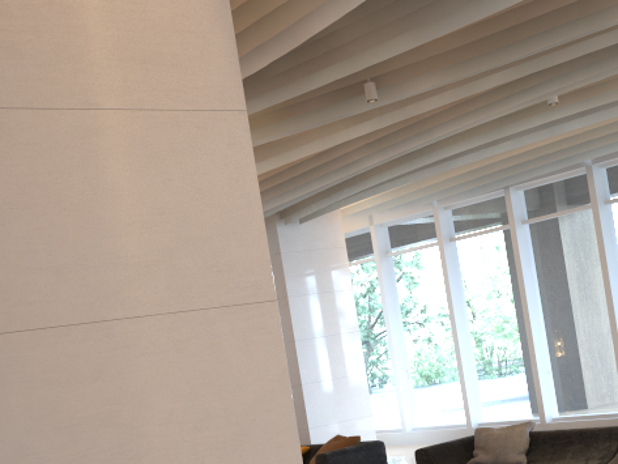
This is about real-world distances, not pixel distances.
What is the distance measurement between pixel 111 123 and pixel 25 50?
32 centimetres

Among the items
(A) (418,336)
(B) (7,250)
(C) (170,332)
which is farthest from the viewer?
(A) (418,336)

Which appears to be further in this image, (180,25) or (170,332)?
(180,25)

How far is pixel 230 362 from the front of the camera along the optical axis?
362 cm

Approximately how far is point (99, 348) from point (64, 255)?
0.28 m

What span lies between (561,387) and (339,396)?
3108mm

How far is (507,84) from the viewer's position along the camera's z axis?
33.3 ft

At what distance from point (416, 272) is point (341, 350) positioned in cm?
209

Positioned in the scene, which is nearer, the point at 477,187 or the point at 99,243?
the point at 99,243

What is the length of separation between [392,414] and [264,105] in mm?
10808

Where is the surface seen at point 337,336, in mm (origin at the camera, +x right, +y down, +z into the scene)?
(416, 1510, 16708)

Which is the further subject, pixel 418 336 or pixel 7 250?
pixel 418 336

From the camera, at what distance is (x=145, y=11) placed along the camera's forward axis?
12.0 feet

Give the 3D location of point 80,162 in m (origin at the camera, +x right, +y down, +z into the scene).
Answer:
(-0.67, -0.20, 3.41)

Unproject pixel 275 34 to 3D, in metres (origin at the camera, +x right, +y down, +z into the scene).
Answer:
(-0.20, -1.16, 7.06)

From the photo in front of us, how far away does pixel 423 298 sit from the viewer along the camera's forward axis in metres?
17.9

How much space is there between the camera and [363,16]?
7698 mm

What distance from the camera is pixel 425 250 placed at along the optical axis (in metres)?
17.9

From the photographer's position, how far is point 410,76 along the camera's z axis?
8848 millimetres

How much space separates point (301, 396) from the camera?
16133 mm

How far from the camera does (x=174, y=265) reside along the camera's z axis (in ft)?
11.6

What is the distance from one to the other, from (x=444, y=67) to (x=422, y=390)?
1001 centimetres

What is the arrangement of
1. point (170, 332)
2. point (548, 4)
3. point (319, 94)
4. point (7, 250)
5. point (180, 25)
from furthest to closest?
point (319, 94) > point (548, 4) > point (180, 25) > point (170, 332) > point (7, 250)
